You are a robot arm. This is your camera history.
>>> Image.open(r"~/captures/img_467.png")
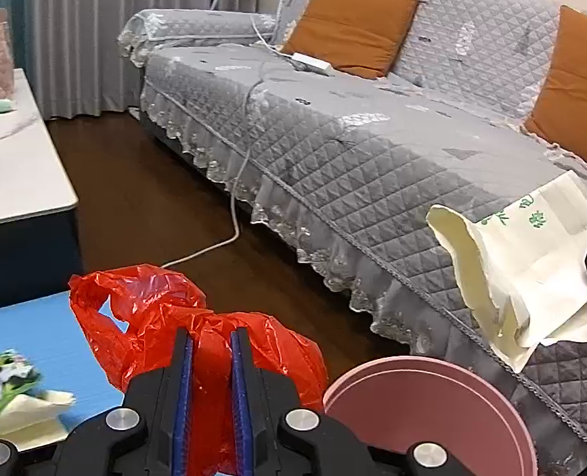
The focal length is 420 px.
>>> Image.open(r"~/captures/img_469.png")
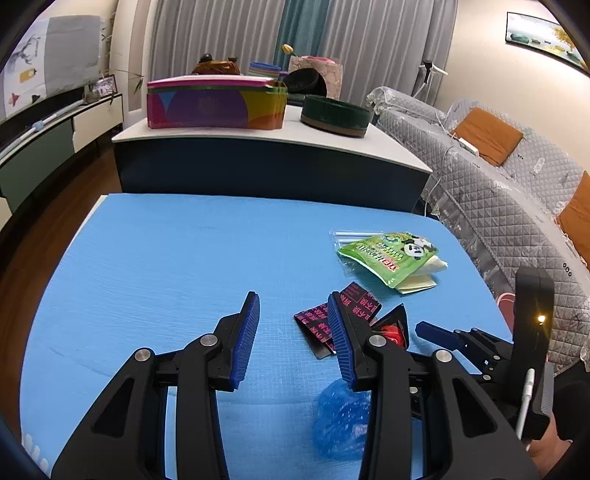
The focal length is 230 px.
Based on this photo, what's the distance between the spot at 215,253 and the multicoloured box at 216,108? They're about 227 mm apart.
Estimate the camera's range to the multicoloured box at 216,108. 295 mm.
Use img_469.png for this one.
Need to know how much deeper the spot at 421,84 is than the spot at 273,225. The spot at 421,84 is farther by 1293 mm.
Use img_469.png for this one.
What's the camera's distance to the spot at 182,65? Roughly 1397 mm from the viewpoint.
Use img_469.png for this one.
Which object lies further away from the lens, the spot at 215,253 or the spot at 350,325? The spot at 215,253 is further away.
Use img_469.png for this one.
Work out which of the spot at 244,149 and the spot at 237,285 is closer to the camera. Should be the spot at 237,285.
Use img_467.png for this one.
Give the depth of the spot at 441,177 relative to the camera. Around 636 mm.
